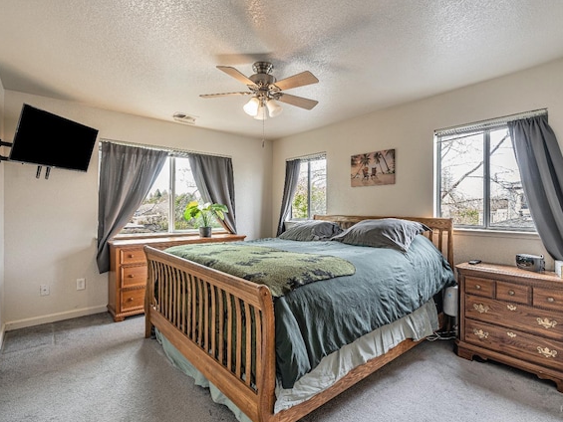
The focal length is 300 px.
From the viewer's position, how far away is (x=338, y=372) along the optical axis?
183 centimetres

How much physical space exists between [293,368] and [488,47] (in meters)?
2.70

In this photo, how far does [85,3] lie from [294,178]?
11.9 ft

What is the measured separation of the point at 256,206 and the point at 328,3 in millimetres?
3758

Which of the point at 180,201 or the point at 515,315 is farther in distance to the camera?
the point at 180,201

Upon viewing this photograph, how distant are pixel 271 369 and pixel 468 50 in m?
2.72

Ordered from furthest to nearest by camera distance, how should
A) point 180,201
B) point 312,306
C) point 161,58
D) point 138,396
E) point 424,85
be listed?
point 180,201 > point 424,85 > point 161,58 > point 138,396 > point 312,306

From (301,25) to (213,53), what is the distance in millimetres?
779

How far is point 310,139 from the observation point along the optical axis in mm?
4789

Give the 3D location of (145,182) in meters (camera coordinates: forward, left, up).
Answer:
(4.02, 1.86, 0.39)

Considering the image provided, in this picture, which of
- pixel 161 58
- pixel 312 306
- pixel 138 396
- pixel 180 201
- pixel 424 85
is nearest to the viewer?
pixel 312 306

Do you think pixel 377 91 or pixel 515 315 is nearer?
pixel 515 315

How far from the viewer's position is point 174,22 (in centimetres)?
201

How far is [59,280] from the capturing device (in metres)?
3.45

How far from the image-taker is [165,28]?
2.07 metres

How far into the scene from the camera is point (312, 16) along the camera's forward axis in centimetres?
194

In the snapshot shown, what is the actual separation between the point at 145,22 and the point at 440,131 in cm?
299

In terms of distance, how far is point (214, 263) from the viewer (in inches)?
81.8

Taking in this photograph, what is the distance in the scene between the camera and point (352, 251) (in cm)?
271

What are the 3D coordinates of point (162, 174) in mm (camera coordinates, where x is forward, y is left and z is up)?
(4315, 1744, 533)

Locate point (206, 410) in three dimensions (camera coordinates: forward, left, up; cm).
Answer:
(189, 48, -128)

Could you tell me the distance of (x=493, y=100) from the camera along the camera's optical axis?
289cm

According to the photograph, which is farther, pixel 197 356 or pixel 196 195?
pixel 196 195
